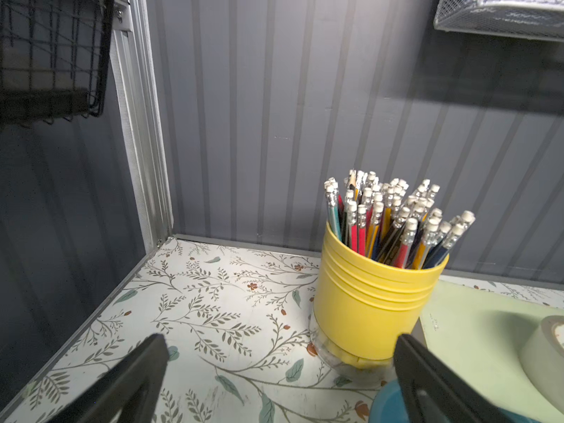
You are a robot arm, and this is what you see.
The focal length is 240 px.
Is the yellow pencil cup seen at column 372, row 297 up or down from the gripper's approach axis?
You'd move down.
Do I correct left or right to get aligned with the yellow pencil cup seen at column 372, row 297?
The yellow pencil cup seen at column 372, row 297? right.
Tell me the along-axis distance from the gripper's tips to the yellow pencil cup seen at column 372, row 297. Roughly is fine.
Estimated 9 cm.
